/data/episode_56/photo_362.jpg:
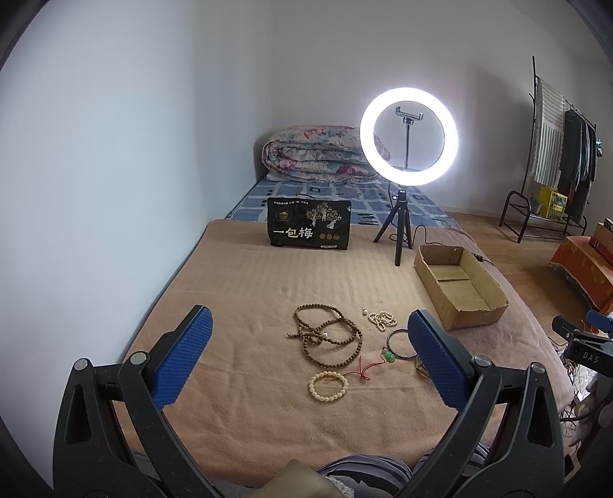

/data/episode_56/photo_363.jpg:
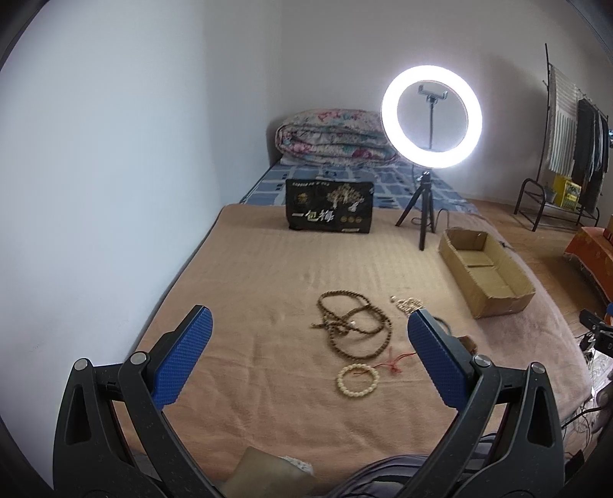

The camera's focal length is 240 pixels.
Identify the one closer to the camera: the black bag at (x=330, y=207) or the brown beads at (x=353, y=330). the brown beads
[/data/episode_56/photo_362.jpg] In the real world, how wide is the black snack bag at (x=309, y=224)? 14.5 centimeters
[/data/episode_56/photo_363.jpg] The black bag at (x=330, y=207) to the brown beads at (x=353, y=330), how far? 35.2 centimeters
